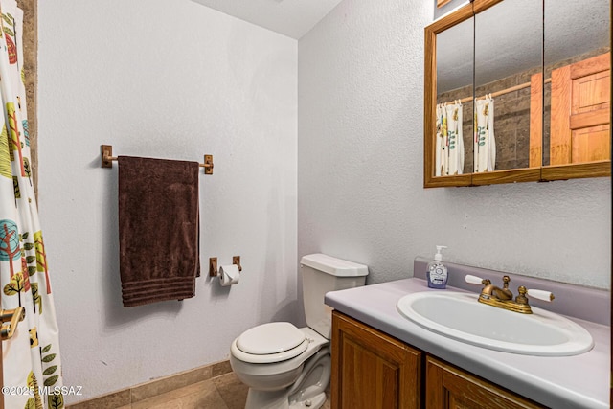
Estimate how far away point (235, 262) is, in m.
1.885
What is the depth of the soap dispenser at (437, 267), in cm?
115.0
